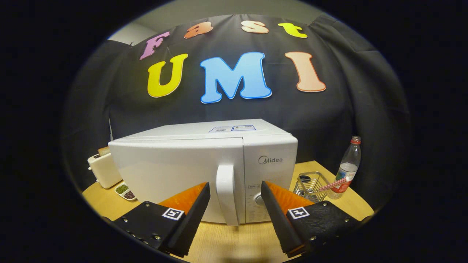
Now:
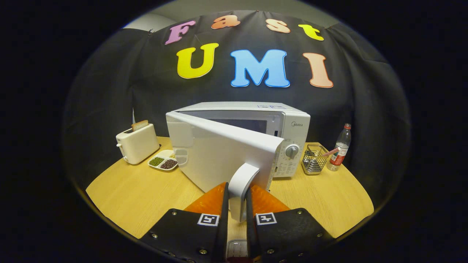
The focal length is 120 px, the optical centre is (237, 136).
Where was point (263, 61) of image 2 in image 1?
[236, 68]
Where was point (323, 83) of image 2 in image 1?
[313, 86]
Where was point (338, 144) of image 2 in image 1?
[343, 166]
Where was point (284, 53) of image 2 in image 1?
[262, 55]
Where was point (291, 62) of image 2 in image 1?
[272, 65]
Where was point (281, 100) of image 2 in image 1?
[261, 114]
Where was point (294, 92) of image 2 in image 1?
[279, 102]
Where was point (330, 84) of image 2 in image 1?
[322, 87]
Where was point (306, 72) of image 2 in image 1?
[292, 75]
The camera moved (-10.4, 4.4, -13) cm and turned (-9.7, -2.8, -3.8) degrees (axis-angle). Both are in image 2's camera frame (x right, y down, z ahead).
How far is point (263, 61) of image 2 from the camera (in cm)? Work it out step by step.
In image 1: (236, 68)
Lens distortion: too large to triangulate
Depth ≈ 56.3 cm
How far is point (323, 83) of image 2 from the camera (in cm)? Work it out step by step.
In image 1: (313, 86)
Lens distortion: too large to triangulate
Depth ≈ 50.8 cm
